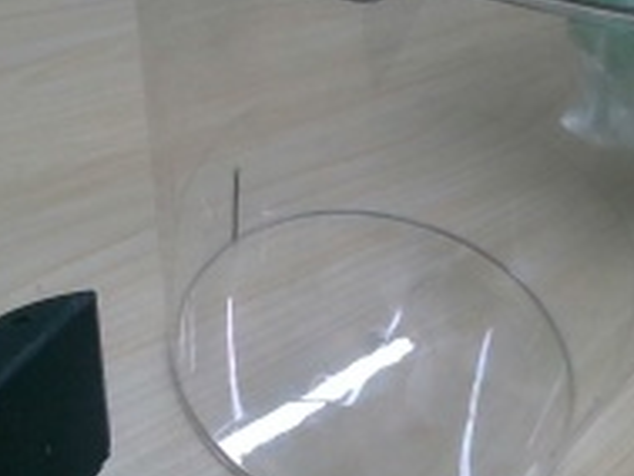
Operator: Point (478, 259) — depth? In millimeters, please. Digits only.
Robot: 121
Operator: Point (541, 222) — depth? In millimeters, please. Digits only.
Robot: 114
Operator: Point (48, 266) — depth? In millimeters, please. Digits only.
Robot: 260
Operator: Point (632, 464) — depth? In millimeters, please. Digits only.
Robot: 230
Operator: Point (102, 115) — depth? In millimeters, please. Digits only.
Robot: 336
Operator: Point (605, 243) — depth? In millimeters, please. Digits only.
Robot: 117
